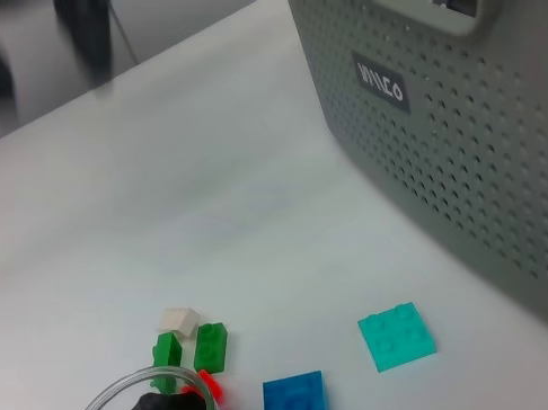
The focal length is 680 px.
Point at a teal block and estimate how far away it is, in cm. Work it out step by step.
Pixel: (397, 337)
Opposite edges: (369, 346), (425, 325)
Size in pixels = √((425 − 369)² + (346 − 325)²) = 60 px
Actual size ≈ 3.1 cm
Distance = focal length × actual size / size in pixels = 680 × 3.1 / 60 = 35.1 cm
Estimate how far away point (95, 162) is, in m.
0.648
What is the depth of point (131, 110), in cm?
70.4
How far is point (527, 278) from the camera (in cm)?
32.9
